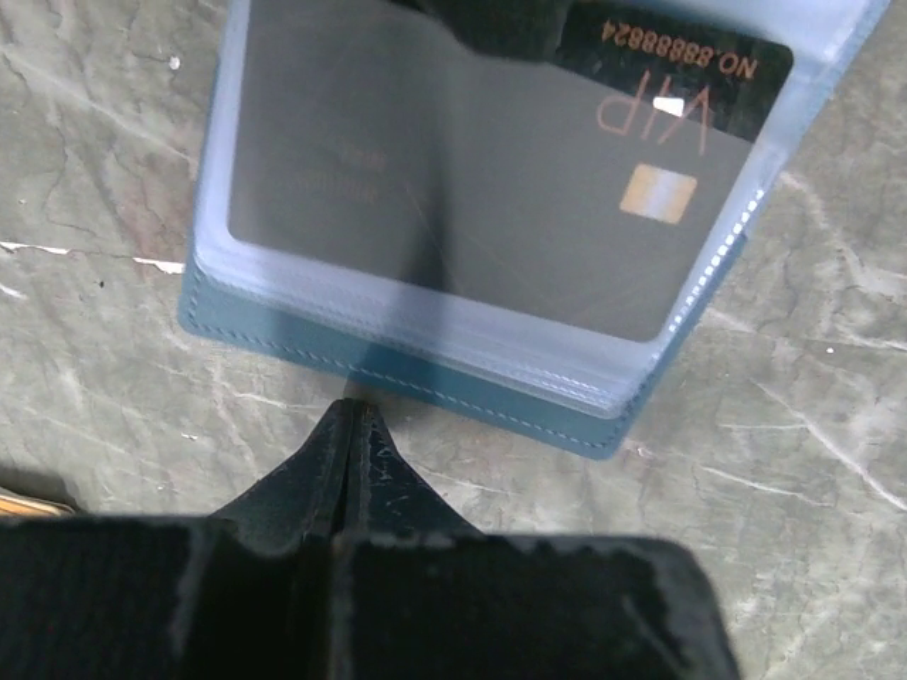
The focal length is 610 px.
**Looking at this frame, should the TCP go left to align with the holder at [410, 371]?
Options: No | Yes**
No

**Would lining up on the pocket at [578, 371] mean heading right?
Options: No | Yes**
Yes

